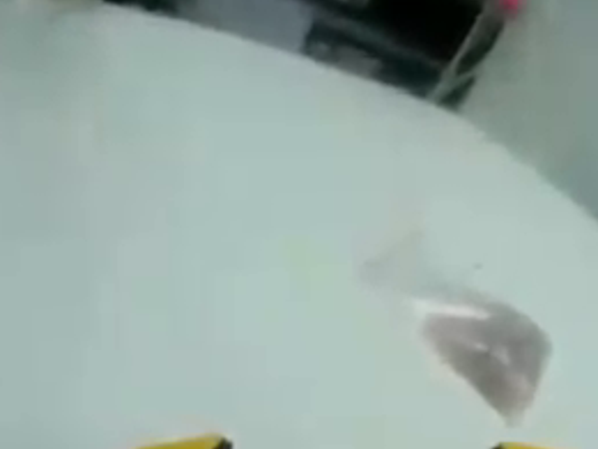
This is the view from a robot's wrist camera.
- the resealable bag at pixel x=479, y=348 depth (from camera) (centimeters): 26.5
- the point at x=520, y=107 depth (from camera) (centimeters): 238.0
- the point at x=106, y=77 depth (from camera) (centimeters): 35.5
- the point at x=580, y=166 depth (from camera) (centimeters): 230.9
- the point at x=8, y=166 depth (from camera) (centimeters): 21.6
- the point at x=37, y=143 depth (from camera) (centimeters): 24.4
